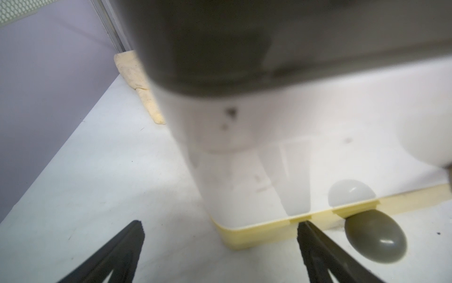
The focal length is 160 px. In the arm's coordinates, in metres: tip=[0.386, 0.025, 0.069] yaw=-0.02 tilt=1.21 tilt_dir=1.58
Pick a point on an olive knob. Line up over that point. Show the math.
Olive knob: pixel (375, 237)
Where the gripper would land: (227, 246)
Gap right in the picture ≈ 0.088 m
Gap up in the picture ≈ -0.005 m, ignoring height (the point only appears above the landing spot because of the viewpoint)
Picture right, in the arm's axes = (cos(yaw), sin(yaw)) = (cos(-0.02), sin(-0.02)) = (1.000, -0.020)
Picture up, in the arm's axes = (-sin(yaw), cos(yaw)) = (0.020, 1.000)
Move = gap right × picture right + gap up × picture up = 0.088 × (1.000, -0.020) + (-0.005) × (0.020, 1.000) = (0.088, -0.007) m
Goal = tip + move = (0.386, 0.025) + (0.088, -0.007) = (0.474, 0.018) m
Distance to move = √(0.088² + (-0.007)²) = 0.088 m
Already lined up (within 0.02 m)? 0.088 ≥ 0.02, so no
